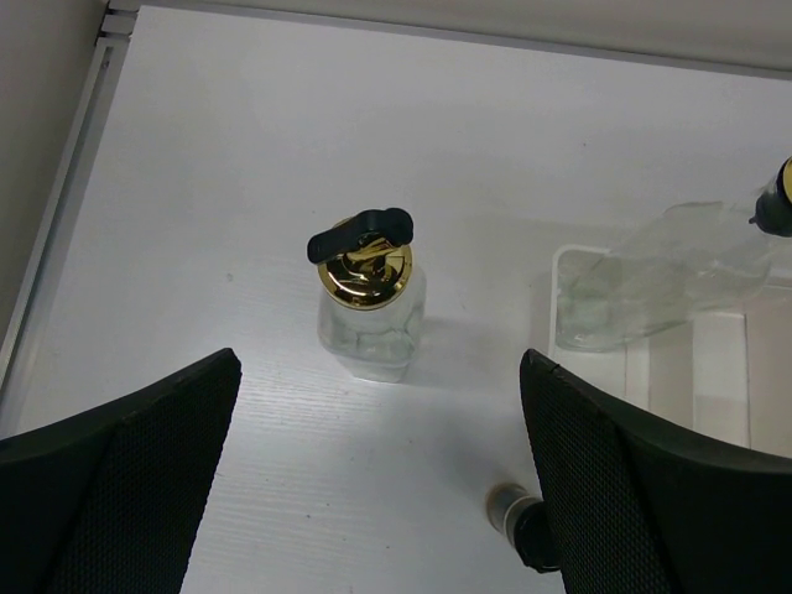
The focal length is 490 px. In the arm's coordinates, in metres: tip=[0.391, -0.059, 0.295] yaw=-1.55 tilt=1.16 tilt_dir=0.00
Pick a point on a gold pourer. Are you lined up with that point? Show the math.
Gold pourer: at (361, 256)
Spot straight below the gripper: (376, 409)
Error right in the picture ≈ -0.005 m
Error up in the picture ≈ 0.033 m
Picture right, in the arm's axes = (cos(yaw), sin(yaw)) = (cos(-1.55), sin(-1.55)) = (0.021, -1.000)
Picture up, in the arm's axes = (-sin(yaw), cos(yaw)) = (1.000, 0.021)
Move = error right × picture right + error up × picture up = -0.005 × (0.021, -1.000) + 0.033 × (1.000, 0.021) = (0.033, 0.006) m
Goal = tip + move = (0.391, -0.059) + (0.033, 0.006) = (0.424, -0.053) m
Distance to move = √(0.033² + 0.006²) = 0.034 m
Lined up (within 0.02 m)? 0.034 ≥ 0.02, so no
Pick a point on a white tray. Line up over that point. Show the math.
White tray: at (713, 374)
Spot straight below the gripper: (376, 409)
Error right in the picture ≈ 0.296 m
Error up in the picture ≈ 0.030 m
Picture right, in the arm's axes = (cos(yaw), sin(yaw)) = (cos(-1.55), sin(-1.55)) = (0.021, -1.000)
Picture up, in the arm's axes = (-sin(yaw), cos(yaw)) = (1.000, 0.021)
Move = error right × picture right + error up × picture up = 0.296 × (0.021, -1.000) + 0.030 × (1.000, 0.021) = (0.036, -0.295) m
Goal = tip + move = (0.391, -0.059) + (0.036, -0.295) = (0.427, -0.354) m
Distance to move = √(0.036² + (-0.295)²) = 0.297 m
Lined up before the move (within 0.02 m)? 0.297 ≥ 0.02, so no
